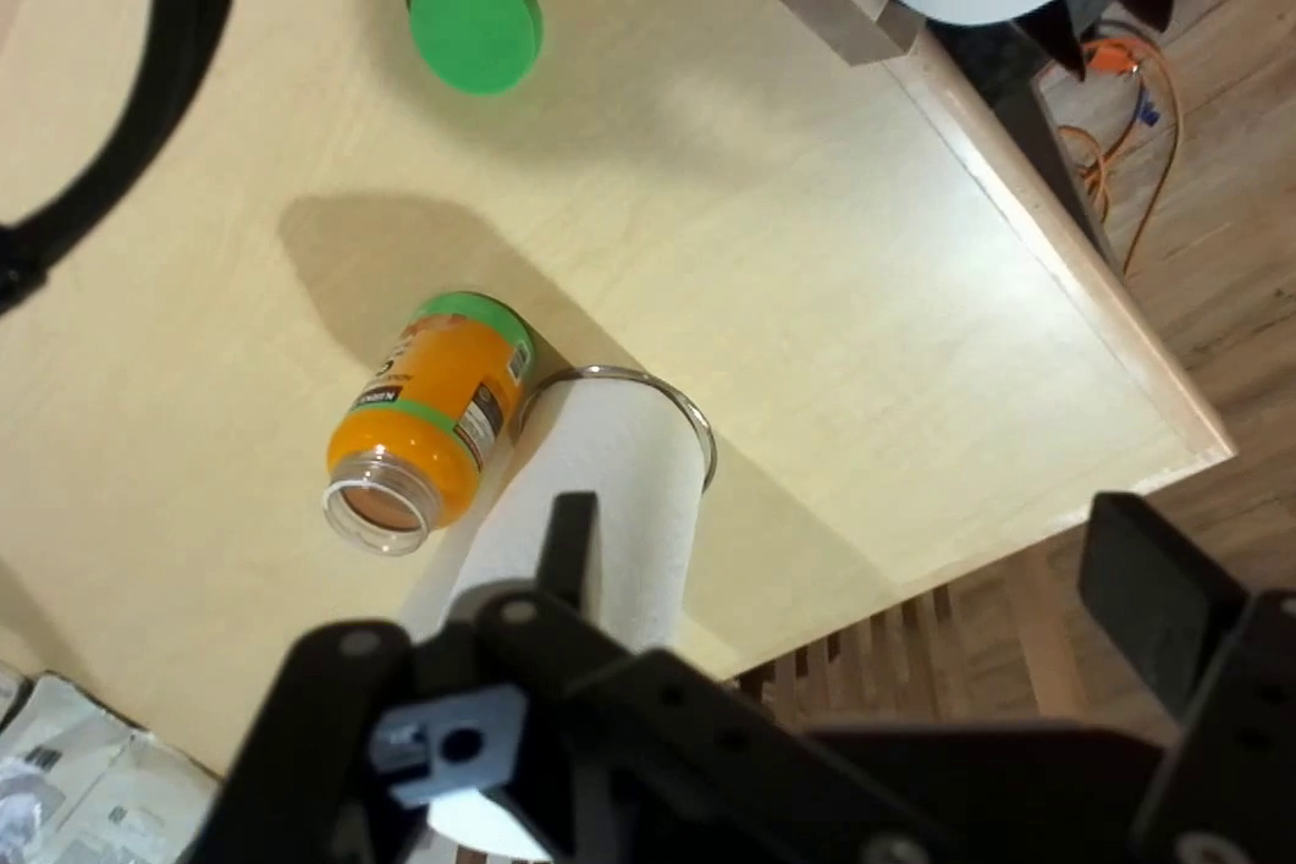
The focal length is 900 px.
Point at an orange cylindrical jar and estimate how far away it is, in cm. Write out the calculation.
Pixel: (411, 447)
Opposite edges: (362, 390), (490, 454)
Size in pixels = √((490 − 362)² + (454 − 390)²) = 143 px
True size ≈ 8.3 cm
Distance from the camera = focal length × true size ÷ size in pixels = 900 × 8.3 ÷ 143 = 52.2 cm
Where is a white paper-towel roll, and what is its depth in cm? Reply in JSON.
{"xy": [611, 444], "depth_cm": 57.9}
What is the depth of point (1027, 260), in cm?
53.9
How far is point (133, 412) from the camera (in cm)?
74.3
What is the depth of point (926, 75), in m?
0.48
